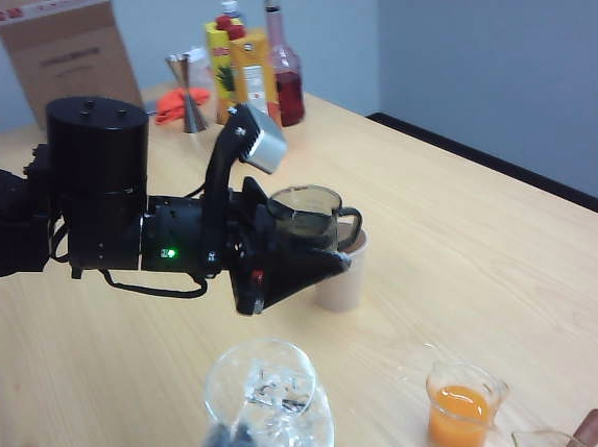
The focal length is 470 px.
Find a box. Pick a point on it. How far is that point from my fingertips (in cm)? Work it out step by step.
Where the fingertips would meet: pixel (234, 432), depth ≈ 9.6 cm
Box: pixel (63, 46), depth ≈ 94.2 cm
Forward = object depth - fingertip depth = 94.2 - 9.6 = 84.6 cm
Right of the fingertips ≈ -41.6 cm
Down from the fingertips ≈ -43.7 cm
Straight-line distance = √(forward² + right² + down²) = √(84.6² + (-41.6)² + (-43.7)²) = 103.9 cm
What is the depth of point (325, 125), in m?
1.04
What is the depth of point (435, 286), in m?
0.60
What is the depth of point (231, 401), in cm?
29.1
